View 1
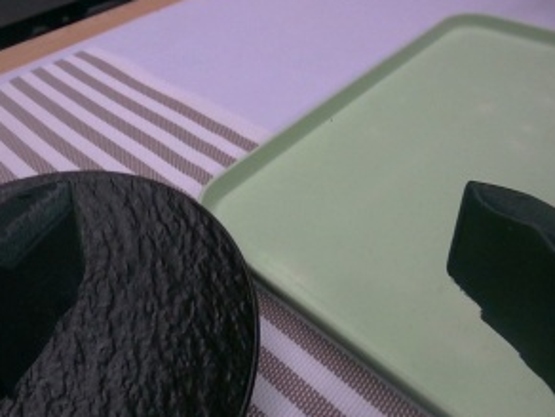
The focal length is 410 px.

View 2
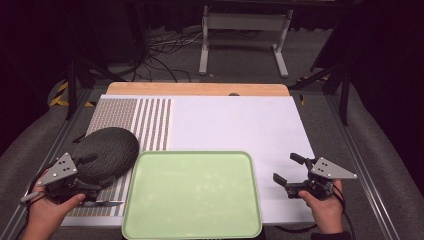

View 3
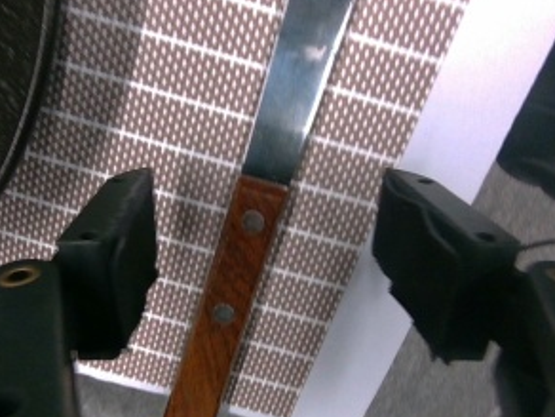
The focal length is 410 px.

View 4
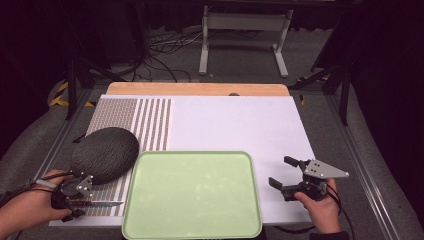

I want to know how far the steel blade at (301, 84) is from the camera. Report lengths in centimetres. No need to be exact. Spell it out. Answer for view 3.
ten centimetres
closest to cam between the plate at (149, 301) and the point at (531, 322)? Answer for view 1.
the point at (531, 322)
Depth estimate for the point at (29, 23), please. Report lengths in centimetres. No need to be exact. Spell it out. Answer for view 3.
eight centimetres
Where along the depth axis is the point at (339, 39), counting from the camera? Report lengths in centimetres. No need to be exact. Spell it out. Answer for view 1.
forty-three centimetres
